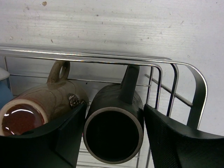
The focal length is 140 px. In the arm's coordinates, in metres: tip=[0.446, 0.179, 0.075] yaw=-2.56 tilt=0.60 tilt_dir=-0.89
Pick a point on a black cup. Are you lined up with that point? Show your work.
Black cup: pixel (115, 115)
Going straight down, the gripper lands at: (113, 102)
Gap right in the picture ~ 0.004 m
Gap up in the picture ~ -0.001 m
Picture right, in the arm's axes = (cos(yaw), sin(yaw)) = (cos(-2.56), sin(-2.56)) = (-0.836, -0.549)
Picture up, in the arm's axes = (-sin(yaw), cos(yaw)) = (0.549, -0.836)
Move = gap right * picture right + gap up * picture up = 0.004 * (-0.836, -0.549) + (-0.001) * (0.549, -0.836) = (-0.004, -0.001) m
New position = tip + move = (0.446, 0.179) + (-0.004, -0.001) = (0.442, 0.178) m
Length of the move = sqrt((-0.004)**2 + (-0.001)**2) = 0.004 m
Lined up (within 0.02 m)? 0.004 < 0.02, so yes
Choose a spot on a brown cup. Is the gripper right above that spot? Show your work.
Brown cup: pixel (42, 105)
Going straight down, the gripper lands at: (113, 102)
Gap right in the picture ~ -0.051 m
Gap up in the picture ~ 0.015 m, ignoring height (the point only appears below the landing spot because of the viewpoint)
Picture right, in the arm's axes = (cos(yaw), sin(yaw)) = (cos(-2.56), sin(-2.56)) = (-0.836, -0.549)
Picture up, in the arm's axes = (-sin(yaw), cos(yaw)) = (0.549, -0.836)
Move = gap right * picture right + gap up * picture up = -0.051 * (-0.836, -0.549) + 0.015 * (0.549, -0.836) = (0.051, 0.015) m
New position = tip + move = (0.446, 0.179) + (0.051, 0.015) = (0.497, 0.194) m
Length of the move = sqrt(0.051**2 + 0.015**2) = 0.053 m
Lined up (within 0.02 m)? 0.053 >= 0.02, so no
